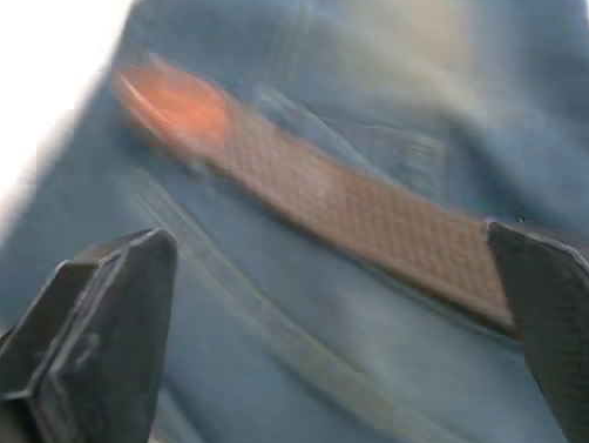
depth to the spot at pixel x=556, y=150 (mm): 192
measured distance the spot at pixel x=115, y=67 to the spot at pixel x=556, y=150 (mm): 189
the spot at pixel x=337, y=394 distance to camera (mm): 140
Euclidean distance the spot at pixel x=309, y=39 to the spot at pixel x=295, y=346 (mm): 140
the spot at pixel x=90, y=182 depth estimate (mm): 164
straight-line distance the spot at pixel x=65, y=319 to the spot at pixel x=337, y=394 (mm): 96
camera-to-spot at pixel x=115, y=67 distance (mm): 190
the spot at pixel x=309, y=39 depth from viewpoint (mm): 211
